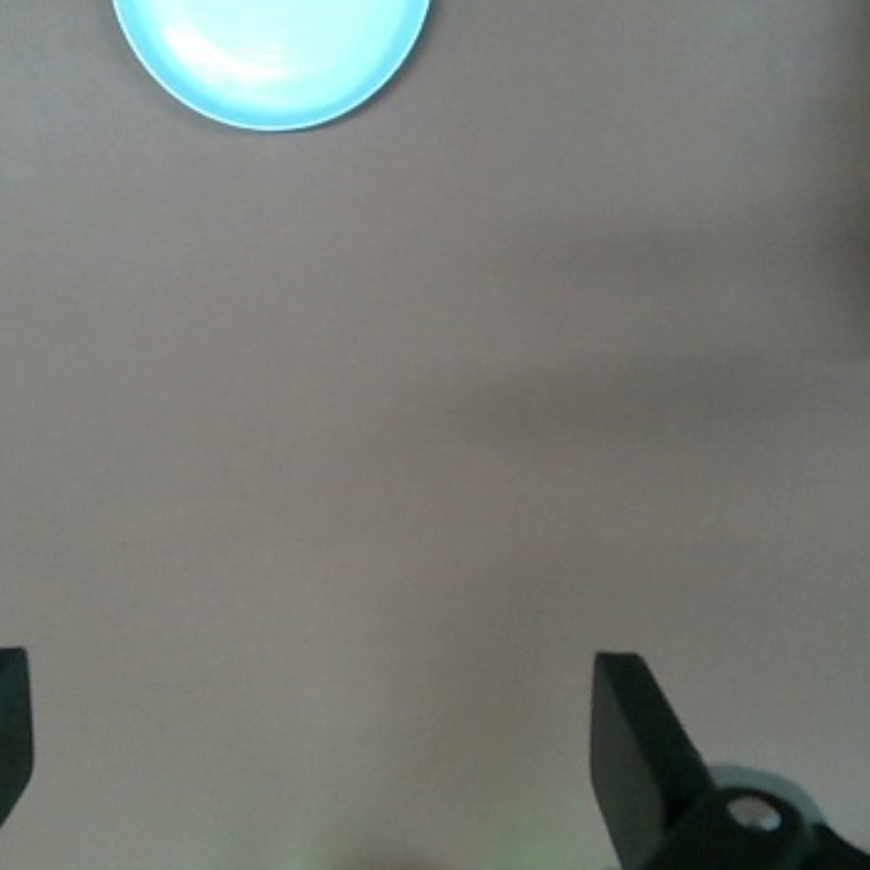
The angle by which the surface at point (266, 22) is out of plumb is 89 degrees.
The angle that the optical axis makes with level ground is 72 degrees.
